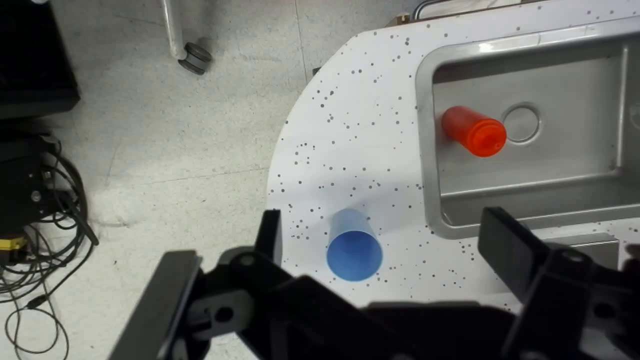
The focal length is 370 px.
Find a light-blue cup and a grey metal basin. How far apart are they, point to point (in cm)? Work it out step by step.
Light-blue cup: at (354, 250), depth ≈ 30.3 cm
Grey metal basin: at (552, 80), depth ≈ 38.9 cm
Gap in the image plane ≈ 27.2 cm
Depth gap = 38.9 - 30.3 = 8.6 cm
Total distance = √(gap in the image plane² + depth gap²) = √(27.2² + 8.6²) = 28.5 cm
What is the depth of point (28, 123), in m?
0.935
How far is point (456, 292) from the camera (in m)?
0.385
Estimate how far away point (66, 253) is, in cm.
101.8
